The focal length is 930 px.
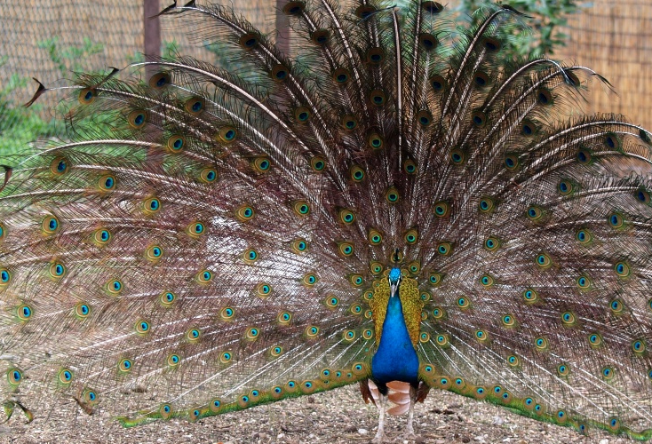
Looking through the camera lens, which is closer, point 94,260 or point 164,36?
point 94,260

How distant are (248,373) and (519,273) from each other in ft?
4.50

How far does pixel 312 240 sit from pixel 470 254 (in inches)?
30.3

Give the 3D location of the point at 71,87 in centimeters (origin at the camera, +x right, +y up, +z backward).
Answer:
(-117, 62, -429)

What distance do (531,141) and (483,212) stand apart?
1.33 ft

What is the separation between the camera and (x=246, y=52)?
445 cm

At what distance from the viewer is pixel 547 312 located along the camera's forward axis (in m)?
4.38

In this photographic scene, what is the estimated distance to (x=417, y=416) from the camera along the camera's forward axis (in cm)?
528

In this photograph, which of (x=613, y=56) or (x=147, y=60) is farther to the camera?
(x=613, y=56)

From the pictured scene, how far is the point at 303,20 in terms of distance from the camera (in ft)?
14.5

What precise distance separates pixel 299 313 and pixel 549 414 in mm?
1260

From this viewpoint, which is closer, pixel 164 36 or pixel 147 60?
pixel 147 60

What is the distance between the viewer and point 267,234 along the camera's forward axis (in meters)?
4.48

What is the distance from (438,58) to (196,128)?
120 cm

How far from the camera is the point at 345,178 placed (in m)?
4.51

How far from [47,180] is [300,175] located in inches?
46.0

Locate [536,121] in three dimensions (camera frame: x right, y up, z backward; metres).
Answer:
(0.99, 0.47, -4.34)

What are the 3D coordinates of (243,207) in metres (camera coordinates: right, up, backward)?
(-0.39, 0.07, -4.43)

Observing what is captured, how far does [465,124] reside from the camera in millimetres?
4399

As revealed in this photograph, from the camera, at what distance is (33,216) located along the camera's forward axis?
4220 millimetres

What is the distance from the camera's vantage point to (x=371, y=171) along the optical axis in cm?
449
